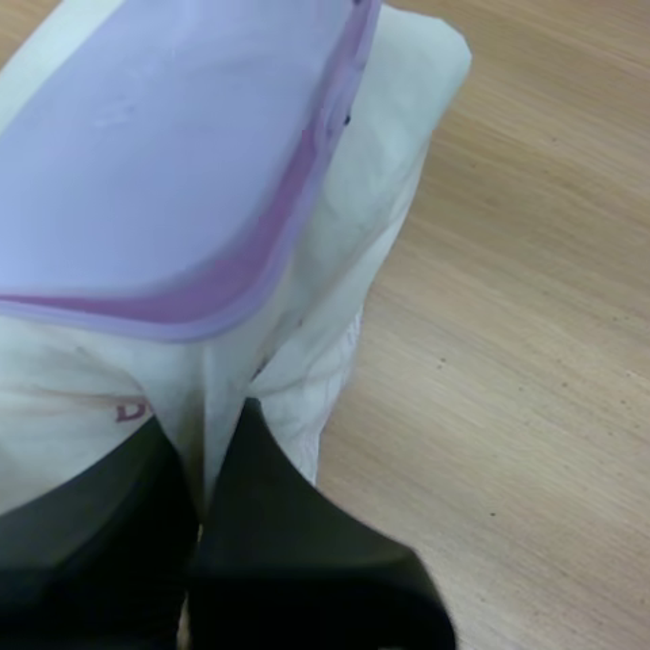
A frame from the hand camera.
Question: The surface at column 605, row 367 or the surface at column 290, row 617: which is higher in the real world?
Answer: surface at column 290, row 617

